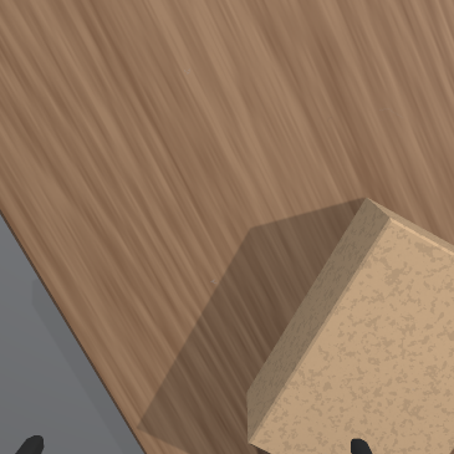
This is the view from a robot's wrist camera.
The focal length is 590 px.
Input: Determine the axial distance between the fingertips and the spot at x=266, y=193. Give it in inches. A rough figure will do.
Output: 3 in
Input: Current distance from fingertips to the box at x=389, y=352, in inches? A rough figure will do.
Output: 3 in
Input: In this picture, the spot at x=266, y=193 is left of the gripper or right?
Output: right
